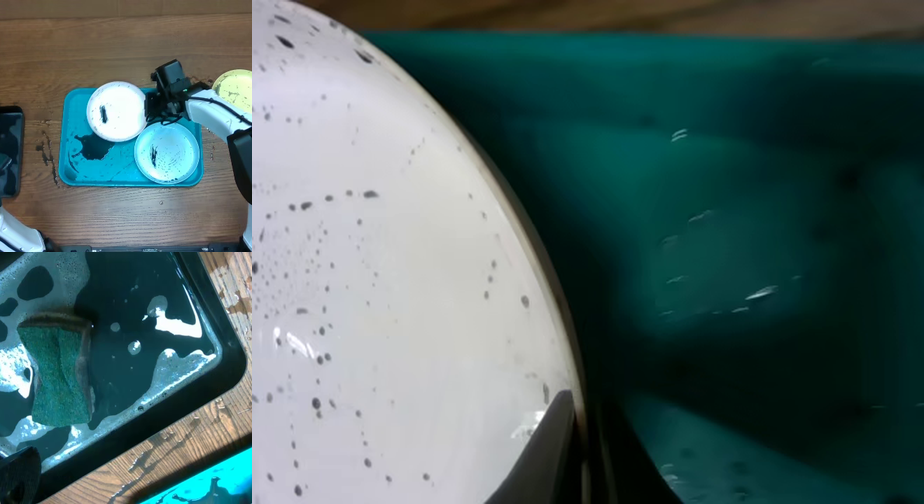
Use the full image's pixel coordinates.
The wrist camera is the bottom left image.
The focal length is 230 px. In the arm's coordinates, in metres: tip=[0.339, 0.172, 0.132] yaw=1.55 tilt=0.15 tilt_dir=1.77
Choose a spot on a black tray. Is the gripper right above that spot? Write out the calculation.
Black tray: at (206, 315)
Going straight down, the gripper lands at: (128, 357)
Offset right in the image ≈ 0.070 m
Offset up in the image ≈ 0.038 m
Image right, in the arm's axes = (cos(yaw), sin(yaw)) = (cos(1.55), sin(1.55)) = (0.021, 1.000)
Image up, in the arm's axes = (-sin(yaw), cos(yaw)) = (-1.000, 0.021)
Move = offset right × image right + offset up × image up = 0.070 × (0.021, 1.000) + 0.038 × (-1.000, 0.021) = (-0.037, 0.071) m
New position = tip + move = (0.339, 0.172) + (-0.037, 0.071) = (0.302, 0.243) m
Length of the move = √((-0.037)² + 0.071²) = 0.080 m
Lined up (within 0.02 m)? 0.080 ≥ 0.02, so no
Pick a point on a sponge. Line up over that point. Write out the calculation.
Sponge: at (58, 375)
Going straight down, the gripper lands at: (128, 357)
Offset right in the image ≈ -0.059 m
Offset up in the image ≈ -0.003 m
Image right, in the arm's axes = (cos(yaw), sin(yaw)) = (cos(1.55), sin(1.55)) = (0.021, 1.000)
Image up, in the arm's axes = (-sin(yaw), cos(yaw)) = (-1.000, 0.021)
Move = offset right × image right + offset up × image up = -0.059 × (0.021, 1.000) + (-0.003) × (-1.000, 0.021) = (0.002, -0.059) m
New position = tip + move = (0.339, 0.172) + (0.002, -0.059) = (0.341, 0.113) m
Length of the move = √(0.002² + (-0.059)²) = 0.059 m
Lined up already (within 0.02 m)? 0.059 ≥ 0.02, so no
